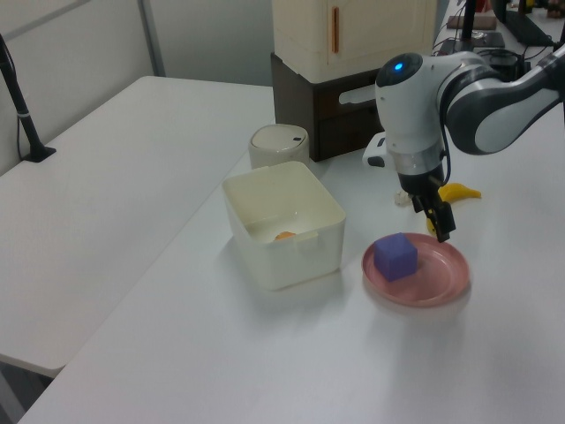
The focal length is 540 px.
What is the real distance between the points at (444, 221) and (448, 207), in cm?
2.7
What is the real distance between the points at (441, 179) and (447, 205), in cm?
4.5
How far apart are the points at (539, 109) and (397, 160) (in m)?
0.220
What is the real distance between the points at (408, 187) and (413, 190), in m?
0.010
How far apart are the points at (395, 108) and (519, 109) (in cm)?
16.5
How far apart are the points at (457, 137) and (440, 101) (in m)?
0.072
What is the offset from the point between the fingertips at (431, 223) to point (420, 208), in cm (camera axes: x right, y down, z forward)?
-1.3, -3.0, 2.9
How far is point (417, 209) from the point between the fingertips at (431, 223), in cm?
4.4
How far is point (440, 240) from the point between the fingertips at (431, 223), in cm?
5.1
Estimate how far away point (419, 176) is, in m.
0.881
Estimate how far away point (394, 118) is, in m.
0.797
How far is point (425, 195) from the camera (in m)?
0.907
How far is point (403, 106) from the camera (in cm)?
77.8
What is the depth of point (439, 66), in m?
0.774
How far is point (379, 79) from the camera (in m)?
0.789
